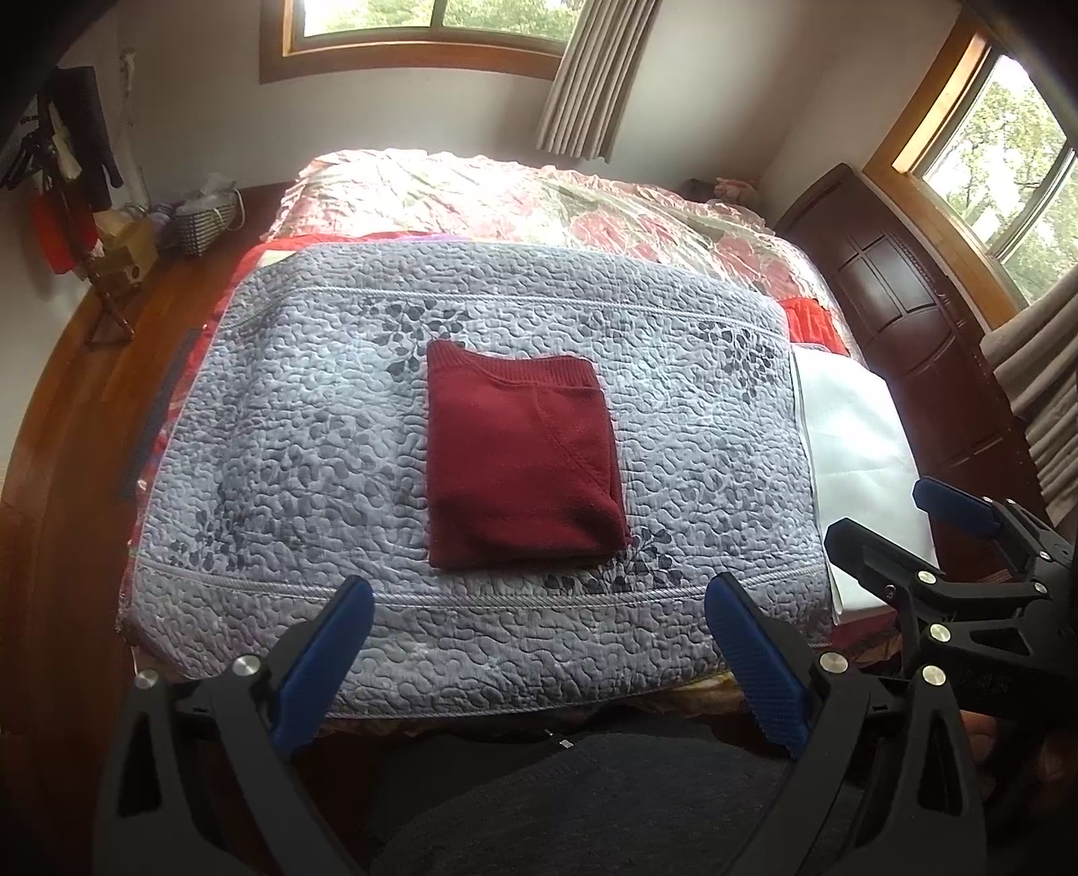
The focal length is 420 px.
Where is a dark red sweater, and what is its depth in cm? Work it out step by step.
Pixel: (522, 457)
Opposite edges: (427, 455), (614, 446)
Span in pixels = √((614 − 427)² + (455 − 446)²) = 187 px
Real span ≈ 25.9 cm
Depth = focal length × real span / span in pixels = 420 × 25.9 / 187 = 58.2 cm
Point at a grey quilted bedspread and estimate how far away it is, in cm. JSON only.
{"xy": [290, 482], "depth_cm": 46.3}
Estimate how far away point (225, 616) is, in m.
0.41
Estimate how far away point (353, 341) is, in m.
0.59
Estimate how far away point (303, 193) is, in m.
1.02
